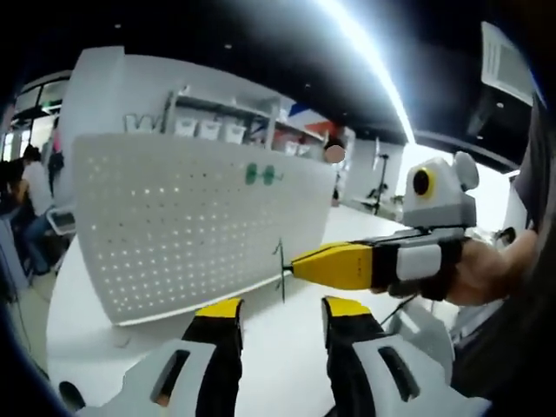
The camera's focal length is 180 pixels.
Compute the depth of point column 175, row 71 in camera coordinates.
177.1 cm
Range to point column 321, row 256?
10.3 cm
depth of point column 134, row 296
24.6 cm
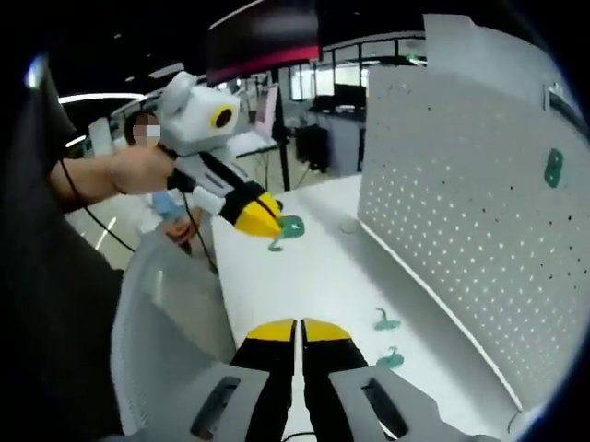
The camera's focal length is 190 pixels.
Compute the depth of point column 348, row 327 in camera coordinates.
28.6 cm
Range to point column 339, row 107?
236.8 cm
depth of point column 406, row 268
36.3 cm
